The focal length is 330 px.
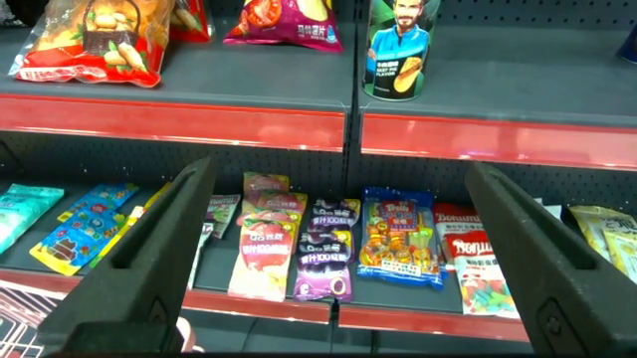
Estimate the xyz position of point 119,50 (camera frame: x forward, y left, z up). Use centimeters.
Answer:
(36.0, 21.6, 14.8)

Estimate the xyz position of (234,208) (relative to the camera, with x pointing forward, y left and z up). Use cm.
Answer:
(73.1, 18.2, -5.5)

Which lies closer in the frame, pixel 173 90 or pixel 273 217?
pixel 173 90

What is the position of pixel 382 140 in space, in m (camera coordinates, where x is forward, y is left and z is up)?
(0.331, -0.067, 0.044)

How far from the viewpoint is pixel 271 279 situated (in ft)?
2.025

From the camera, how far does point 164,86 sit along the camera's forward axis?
1.196 feet

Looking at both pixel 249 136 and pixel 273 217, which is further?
pixel 273 217

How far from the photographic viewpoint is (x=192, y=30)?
1.542ft

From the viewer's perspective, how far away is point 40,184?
853mm

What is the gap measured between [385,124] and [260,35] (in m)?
0.245

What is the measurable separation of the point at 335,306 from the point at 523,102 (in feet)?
1.486

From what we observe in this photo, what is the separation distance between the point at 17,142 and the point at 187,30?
2.198 ft

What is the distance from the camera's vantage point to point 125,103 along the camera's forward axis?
0.352 meters

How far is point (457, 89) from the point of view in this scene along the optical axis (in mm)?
365

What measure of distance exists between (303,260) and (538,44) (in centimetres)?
53.2

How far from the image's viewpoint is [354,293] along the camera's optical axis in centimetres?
60.9

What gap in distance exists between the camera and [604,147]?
318 millimetres

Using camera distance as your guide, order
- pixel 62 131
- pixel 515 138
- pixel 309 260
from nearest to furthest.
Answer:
pixel 515 138 → pixel 62 131 → pixel 309 260

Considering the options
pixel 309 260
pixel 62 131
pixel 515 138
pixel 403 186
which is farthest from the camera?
pixel 403 186

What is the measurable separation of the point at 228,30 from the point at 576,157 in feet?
1.562

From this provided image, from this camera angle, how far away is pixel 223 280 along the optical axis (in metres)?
0.624

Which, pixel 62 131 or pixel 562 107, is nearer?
pixel 562 107

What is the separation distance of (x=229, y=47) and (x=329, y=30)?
0.469ft
